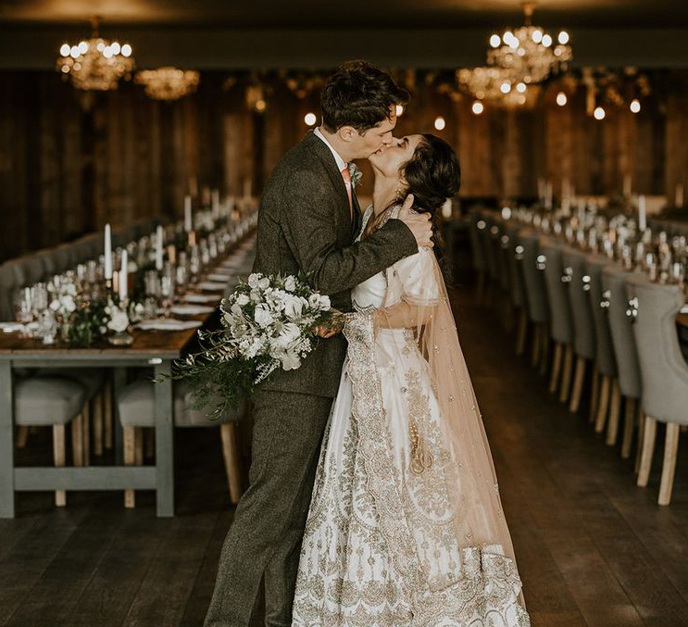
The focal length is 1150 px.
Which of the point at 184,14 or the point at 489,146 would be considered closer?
the point at 184,14

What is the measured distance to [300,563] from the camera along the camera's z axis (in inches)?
136

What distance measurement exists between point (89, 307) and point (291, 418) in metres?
2.05

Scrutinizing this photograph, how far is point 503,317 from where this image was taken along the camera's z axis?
11.2 meters

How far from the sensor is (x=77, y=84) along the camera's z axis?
38.2ft

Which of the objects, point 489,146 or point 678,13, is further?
point 489,146

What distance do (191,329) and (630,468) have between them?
2.32m

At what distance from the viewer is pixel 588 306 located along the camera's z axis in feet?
22.2

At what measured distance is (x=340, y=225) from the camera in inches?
131

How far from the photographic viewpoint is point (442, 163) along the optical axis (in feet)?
11.1

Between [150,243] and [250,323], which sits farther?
[150,243]

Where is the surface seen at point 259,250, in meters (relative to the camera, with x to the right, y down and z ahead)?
(-0.25, -0.18, 3.35)

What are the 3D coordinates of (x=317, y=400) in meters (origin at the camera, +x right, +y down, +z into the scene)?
(-0.08, 0.26, 3.39)

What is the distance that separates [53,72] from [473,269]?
6.37 m

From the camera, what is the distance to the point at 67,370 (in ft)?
19.4

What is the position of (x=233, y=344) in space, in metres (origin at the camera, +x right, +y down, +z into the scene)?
(-0.31, 0.09, 3.28)

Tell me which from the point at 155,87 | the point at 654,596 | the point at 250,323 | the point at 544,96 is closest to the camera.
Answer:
the point at 250,323

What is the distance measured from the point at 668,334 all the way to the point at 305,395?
2.34 m

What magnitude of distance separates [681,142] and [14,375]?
44.2 feet

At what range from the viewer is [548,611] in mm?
3913

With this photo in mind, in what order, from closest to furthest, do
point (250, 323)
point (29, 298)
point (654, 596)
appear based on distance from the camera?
point (250, 323), point (654, 596), point (29, 298)

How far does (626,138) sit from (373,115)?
47.1 feet

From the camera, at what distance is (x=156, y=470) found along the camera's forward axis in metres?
5.02
